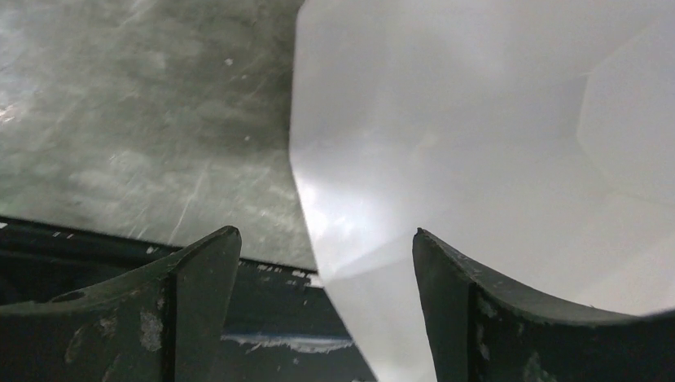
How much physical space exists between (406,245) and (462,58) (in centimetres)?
15.9

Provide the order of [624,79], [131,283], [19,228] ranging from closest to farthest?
[131,283] → [19,228] → [624,79]

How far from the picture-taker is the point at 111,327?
66 mm

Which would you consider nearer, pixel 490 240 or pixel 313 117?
pixel 313 117

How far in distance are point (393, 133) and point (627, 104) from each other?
29.5cm

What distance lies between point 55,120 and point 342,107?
0.155 meters

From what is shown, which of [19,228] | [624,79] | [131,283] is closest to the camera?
[131,283]

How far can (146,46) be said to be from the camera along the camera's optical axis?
17.4 centimetres

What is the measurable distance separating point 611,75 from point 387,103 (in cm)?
25.4

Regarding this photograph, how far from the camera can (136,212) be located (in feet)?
0.671

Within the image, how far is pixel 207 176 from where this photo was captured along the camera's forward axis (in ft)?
0.700

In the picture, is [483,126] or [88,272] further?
[483,126]

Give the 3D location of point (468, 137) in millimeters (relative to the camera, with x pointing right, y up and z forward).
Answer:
(109, 45, 291)

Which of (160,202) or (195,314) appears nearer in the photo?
(195,314)

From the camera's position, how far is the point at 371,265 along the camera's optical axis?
30.5cm

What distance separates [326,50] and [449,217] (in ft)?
0.625

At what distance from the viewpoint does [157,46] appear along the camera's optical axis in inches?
6.93

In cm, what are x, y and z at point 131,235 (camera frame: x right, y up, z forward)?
(-12.3, -2.7, 20.9)

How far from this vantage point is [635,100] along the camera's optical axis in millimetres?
373

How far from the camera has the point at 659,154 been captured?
422mm

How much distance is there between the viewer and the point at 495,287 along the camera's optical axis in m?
0.084

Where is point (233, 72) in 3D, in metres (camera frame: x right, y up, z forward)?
(-0.058, 0.066, 0.195)

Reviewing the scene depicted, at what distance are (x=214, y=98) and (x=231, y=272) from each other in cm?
10.5
